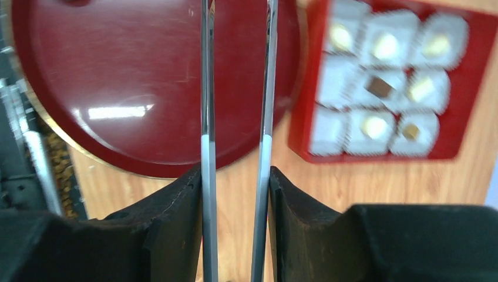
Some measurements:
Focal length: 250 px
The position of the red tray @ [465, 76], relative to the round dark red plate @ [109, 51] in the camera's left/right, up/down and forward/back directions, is 465 mm right, 6 mm down and 83 mm forward.
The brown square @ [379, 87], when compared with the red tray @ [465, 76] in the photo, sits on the left.
